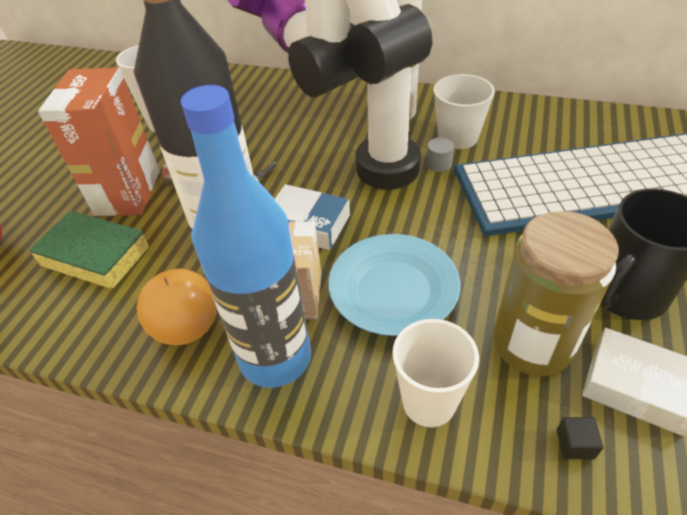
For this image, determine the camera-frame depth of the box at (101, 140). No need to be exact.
Around 25 inches

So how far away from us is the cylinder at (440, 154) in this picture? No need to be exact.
Around 29 inches

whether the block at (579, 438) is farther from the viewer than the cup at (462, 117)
No

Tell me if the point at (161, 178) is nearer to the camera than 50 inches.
Yes

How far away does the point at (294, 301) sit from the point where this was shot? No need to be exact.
Around 19 inches

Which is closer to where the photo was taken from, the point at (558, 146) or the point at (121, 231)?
The point at (121, 231)

